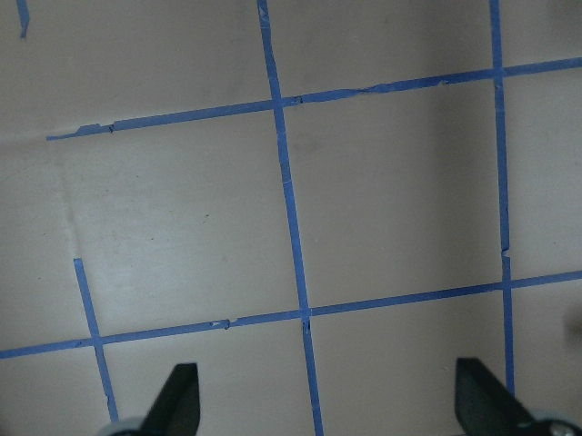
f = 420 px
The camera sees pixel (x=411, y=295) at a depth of twenty inches.
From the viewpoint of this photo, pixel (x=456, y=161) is eighteen inches away.
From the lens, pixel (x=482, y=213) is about nineteen inches away.
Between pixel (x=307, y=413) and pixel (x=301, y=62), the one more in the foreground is pixel (x=301, y=62).
